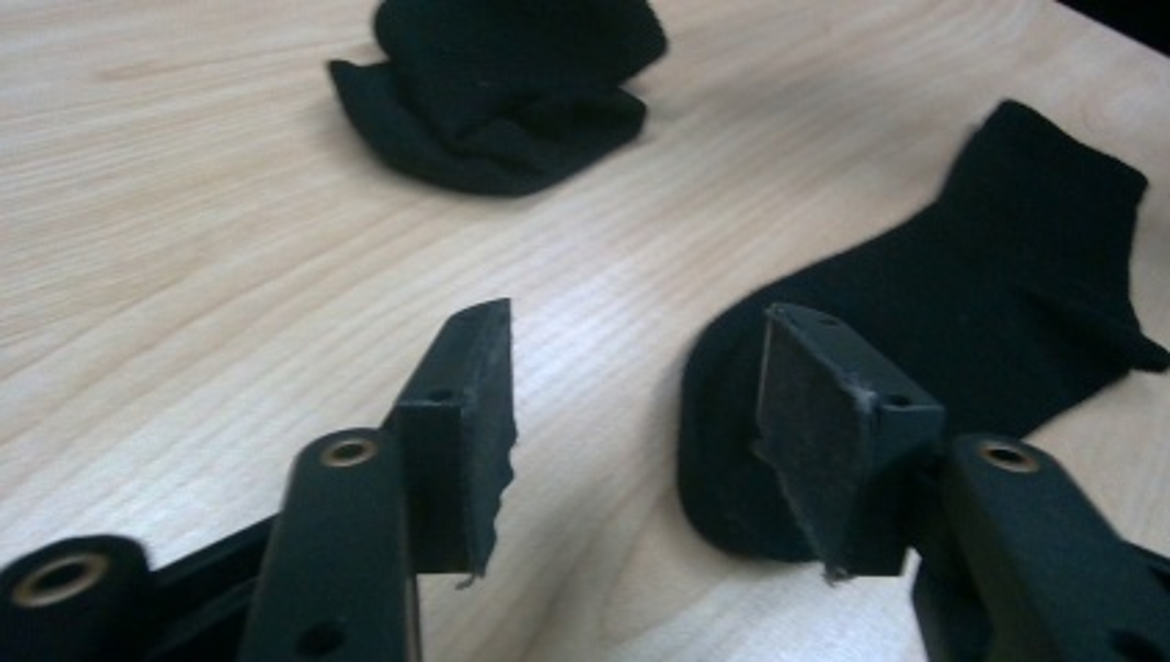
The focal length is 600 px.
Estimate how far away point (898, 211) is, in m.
0.228
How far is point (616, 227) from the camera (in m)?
0.194
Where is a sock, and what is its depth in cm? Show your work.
Position in the image: (492, 106)
Edge pixels: (340, 97), (633, 97)
Apparent size = 633 - 340 = 293 px
Physical size ≈ 9.8 cm
Depth = focal length * physical size / apparent size = 600 * 9.8 / 293 = 20.1 cm
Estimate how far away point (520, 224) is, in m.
0.187
